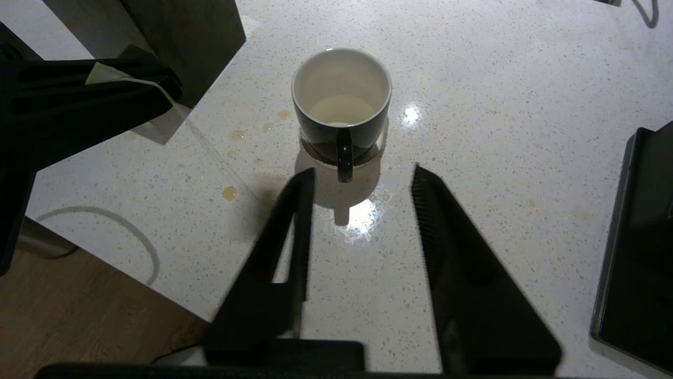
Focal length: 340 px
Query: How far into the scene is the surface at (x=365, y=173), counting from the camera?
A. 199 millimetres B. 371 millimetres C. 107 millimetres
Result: B
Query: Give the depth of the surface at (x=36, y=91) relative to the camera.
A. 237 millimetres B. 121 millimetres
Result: B
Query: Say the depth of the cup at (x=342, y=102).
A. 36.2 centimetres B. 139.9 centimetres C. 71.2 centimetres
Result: A
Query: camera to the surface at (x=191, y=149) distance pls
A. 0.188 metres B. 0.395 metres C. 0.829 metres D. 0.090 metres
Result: B
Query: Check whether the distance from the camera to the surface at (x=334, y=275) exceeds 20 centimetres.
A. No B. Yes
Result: B
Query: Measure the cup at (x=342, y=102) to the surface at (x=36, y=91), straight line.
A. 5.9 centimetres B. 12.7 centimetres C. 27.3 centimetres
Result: C
